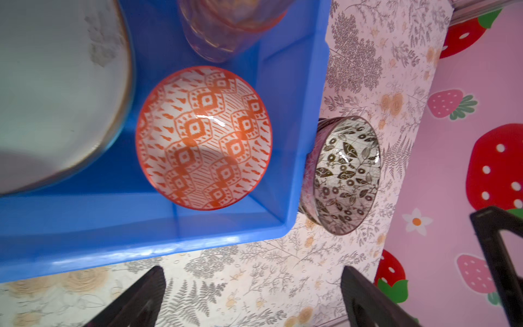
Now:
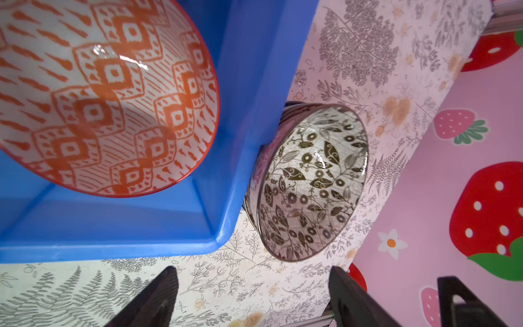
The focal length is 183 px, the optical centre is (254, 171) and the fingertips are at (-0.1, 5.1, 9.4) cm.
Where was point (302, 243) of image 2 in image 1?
[343, 222]
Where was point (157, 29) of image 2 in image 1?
[224, 95]
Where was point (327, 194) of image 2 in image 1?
[352, 182]
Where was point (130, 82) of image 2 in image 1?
[203, 131]
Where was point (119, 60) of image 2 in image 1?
[197, 119]
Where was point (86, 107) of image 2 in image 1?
[180, 154]
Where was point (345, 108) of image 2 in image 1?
[356, 117]
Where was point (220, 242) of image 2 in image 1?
[288, 227]
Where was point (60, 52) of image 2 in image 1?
[168, 123]
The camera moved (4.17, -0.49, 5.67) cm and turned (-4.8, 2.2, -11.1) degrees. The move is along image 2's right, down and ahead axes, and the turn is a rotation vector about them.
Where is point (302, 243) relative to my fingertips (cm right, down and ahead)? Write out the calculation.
In image 1: (343, 222)
Lens distortion: small
With the camera's turn undone = (343, 222) rotated by (4.8, -2.2, 11.1) degrees = (323, 220)
Disparity in y = 220 − 243 = -23 px
Pixels from centre = 220 − 171 = 49 px
Depth = (focal length × move down − pixels from centre × move ahead) / disparity = (183 × (-0.49) − 49 × 5.67) / (-23) = (-89.67 − 277.83) / (-23) = -367.5 / (-23) = 16.0 cm
Right of the camera ≈ 4.2 cm
Down from the camera ≈ 5.9 cm
Offset = (right, down, depth) − fingertips = (4.2, 5.9, 16.0) − (-0.1, 5.1, 9.4) = (4.3, 0.8, 6.6) cm
Between the fingers? no
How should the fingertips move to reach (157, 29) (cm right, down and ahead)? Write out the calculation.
In image 1: (224, 95)
Lens distortion: small
With the camera's turn undone = (224, 95) rotated by (4.8, -2.2, 11.1) degrees = (233, 71)
Disparity in x = 233 − 157 = 76 px
Pixels from centre = 233 − 254 = -21 px
Depth = (focal length × move right − pixels from centre × move ahead) / disparity = (183 × 4.17 − (-21) × 5.67) / 76 = (763.11 − (-119.07)) / 76 = 882.18 / 76 = 11.6 cm
Right of the camera ≈ -6.1 cm
Down from the camera ≈ -8.4 cm
Offset = (right, down, depth) − fingertips = (-6.1, -8.4, 11.6) − (-0.1, 5.1, 9.4) = (-6.0, -13.5, 2.2) cm
Between the fingers? no
